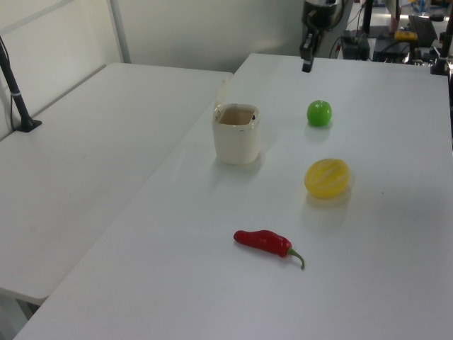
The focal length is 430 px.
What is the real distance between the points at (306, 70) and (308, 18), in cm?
14.3
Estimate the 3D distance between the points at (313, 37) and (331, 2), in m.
0.089
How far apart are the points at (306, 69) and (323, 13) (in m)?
0.158
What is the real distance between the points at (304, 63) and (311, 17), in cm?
12.9
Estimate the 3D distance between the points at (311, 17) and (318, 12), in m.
0.019
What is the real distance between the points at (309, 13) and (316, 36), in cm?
6.3
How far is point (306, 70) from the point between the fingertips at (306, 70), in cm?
1.5
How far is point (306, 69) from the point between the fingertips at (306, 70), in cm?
1.7
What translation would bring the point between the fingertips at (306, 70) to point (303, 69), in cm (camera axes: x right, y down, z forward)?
-1.2, -0.1, -1.3
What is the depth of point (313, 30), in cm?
100.8
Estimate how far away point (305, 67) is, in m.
1.101
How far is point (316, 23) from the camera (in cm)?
99.4
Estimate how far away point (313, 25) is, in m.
1.000
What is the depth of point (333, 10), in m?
0.984
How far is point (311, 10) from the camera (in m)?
0.982
